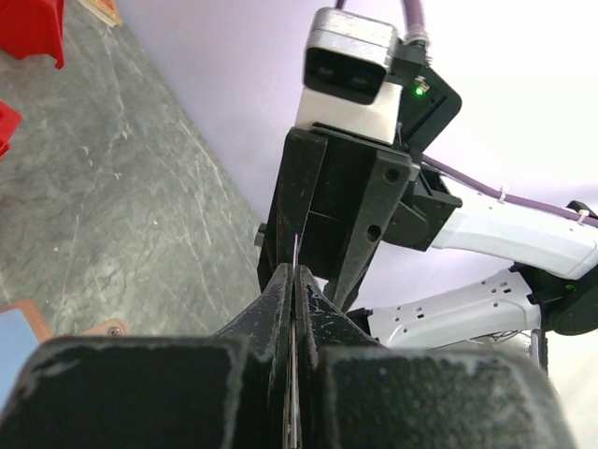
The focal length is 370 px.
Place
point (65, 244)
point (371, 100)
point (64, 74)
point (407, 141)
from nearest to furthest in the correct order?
1. point (371, 100)
2. point (407, 141)
3. point (65, 244)
4. point (64, 74)

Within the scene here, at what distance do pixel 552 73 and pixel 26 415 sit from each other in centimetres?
70.4

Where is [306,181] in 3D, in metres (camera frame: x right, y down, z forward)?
(0.005, -0.024, 0.196)

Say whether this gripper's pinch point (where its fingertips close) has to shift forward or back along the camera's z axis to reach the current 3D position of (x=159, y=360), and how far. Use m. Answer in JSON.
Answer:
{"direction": "back", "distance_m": 0.117}

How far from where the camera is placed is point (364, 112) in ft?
0.658

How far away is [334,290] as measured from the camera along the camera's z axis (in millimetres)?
195

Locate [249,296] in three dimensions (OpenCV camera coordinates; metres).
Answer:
(-0.072, 0.104, 0.551)

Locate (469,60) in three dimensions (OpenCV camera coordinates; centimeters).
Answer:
(26.5, -25.7, 56.0)

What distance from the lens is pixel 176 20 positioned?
0.614 metres

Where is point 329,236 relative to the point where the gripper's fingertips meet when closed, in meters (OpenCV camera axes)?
(0.018, -0.013, 0.073)

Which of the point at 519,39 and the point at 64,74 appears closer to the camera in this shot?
the point at 64,74

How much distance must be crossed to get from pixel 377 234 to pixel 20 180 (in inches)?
12.00

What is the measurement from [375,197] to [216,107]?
54.5 centimetres

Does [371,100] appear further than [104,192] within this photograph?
No

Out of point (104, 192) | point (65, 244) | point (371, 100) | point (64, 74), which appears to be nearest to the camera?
point (371, 100)

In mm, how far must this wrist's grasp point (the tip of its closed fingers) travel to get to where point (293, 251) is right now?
46

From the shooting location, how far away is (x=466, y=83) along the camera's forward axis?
0.574 meters

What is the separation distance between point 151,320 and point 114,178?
16.6cm

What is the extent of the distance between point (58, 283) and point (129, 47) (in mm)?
426

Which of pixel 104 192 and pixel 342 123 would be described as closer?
pixel 342 123

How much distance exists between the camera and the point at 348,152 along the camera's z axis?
20.0cm

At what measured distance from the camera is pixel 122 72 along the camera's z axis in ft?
1.698

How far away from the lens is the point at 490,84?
56.9cm

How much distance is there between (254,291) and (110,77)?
0.363m

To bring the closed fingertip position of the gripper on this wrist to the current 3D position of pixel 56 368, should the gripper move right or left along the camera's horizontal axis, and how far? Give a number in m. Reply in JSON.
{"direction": "left", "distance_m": 0.023}

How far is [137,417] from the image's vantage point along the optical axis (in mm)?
30

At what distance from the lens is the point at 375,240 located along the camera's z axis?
20.0 cm
